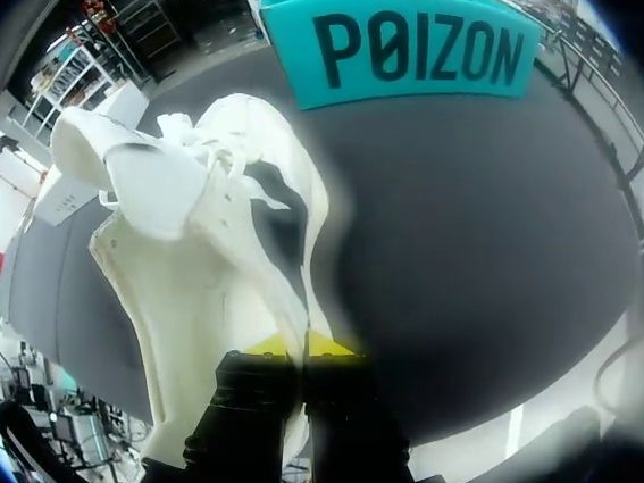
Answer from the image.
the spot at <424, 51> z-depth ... 20.7 cm.
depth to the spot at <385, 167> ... 23.7 cm.
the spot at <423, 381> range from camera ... 16.2 cm.
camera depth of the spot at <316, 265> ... 21.1 cm.
